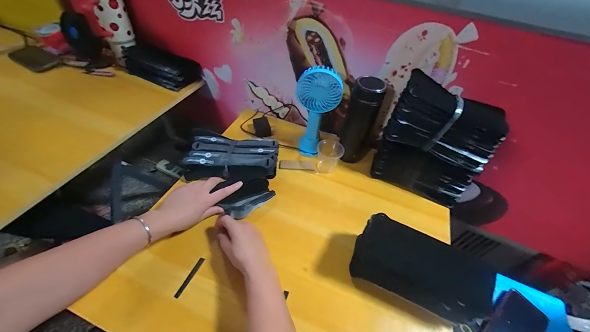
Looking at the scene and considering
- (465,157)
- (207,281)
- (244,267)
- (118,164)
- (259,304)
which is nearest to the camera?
(259,304)

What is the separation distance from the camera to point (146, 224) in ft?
1.455

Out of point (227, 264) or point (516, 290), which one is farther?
point (516, 290)

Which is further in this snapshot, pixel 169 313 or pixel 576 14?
pixel 576 14

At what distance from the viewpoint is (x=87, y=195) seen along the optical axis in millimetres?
1210

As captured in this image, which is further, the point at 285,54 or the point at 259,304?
the point at 285,54

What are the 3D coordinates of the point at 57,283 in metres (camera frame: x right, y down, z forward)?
(-0.313, 0.155, 0.335)

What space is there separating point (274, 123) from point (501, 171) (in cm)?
65.5

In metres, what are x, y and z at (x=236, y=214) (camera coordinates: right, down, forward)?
(-0.120, 0.098, 0.520)

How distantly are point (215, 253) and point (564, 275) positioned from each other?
127.0 cm

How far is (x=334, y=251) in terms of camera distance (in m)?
0.493

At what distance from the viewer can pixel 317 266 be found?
476 millimetres

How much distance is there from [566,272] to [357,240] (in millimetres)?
1021

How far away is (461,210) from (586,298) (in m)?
0.533

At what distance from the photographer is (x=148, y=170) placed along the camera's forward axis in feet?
4.473

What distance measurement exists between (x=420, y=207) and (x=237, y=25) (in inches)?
26.64

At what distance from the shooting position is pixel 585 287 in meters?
0.813

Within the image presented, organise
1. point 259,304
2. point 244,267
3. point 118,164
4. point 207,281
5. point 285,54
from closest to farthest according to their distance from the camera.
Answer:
point 259,304 → point 244,267 → point 207,281 → point 285,54 → point 118,164

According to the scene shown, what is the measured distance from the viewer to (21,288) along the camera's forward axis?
31.9cm

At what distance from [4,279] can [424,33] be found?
0.789 metres

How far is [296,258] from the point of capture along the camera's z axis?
18.82 inches

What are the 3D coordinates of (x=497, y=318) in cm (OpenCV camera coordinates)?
(41.7, 31.3, 52.2)

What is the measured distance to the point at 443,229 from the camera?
565mm
